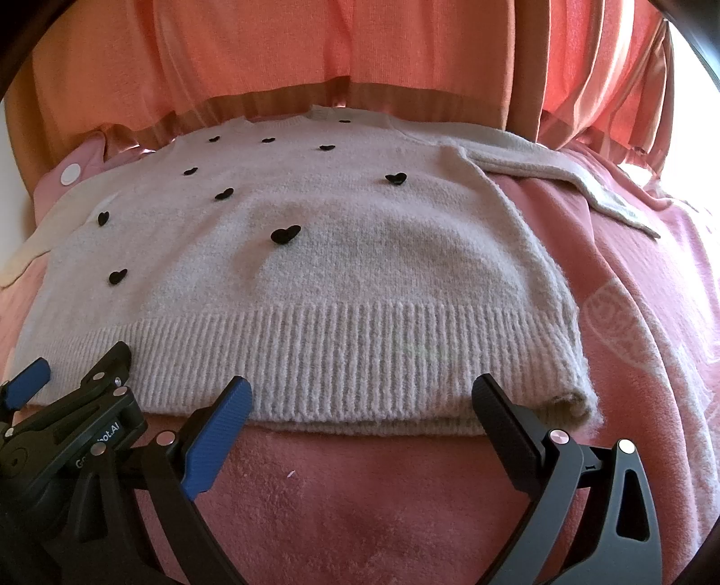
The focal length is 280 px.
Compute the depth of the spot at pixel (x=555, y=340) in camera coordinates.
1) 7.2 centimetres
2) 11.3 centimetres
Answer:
2) 11.3 centimetres
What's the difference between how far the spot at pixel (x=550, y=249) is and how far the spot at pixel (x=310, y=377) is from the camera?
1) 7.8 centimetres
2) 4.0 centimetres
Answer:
1) 7.8 centimetres
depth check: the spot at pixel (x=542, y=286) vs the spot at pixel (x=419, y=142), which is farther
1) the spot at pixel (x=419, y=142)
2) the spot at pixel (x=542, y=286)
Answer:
1) the spot at pixel (x=419, y=142)
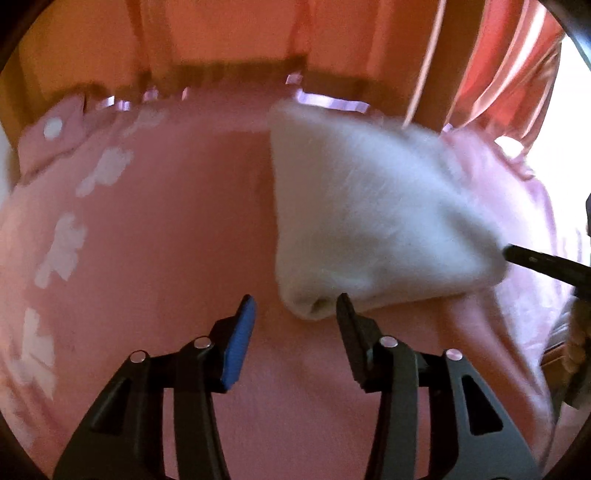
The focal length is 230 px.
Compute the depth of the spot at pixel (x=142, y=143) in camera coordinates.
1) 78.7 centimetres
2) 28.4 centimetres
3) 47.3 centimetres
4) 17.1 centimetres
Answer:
2) 28.4 centimetres
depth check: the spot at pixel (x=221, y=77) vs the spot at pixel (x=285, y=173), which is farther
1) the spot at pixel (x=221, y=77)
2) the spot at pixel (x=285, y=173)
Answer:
1) the spot at pixel (x=221, y=77)
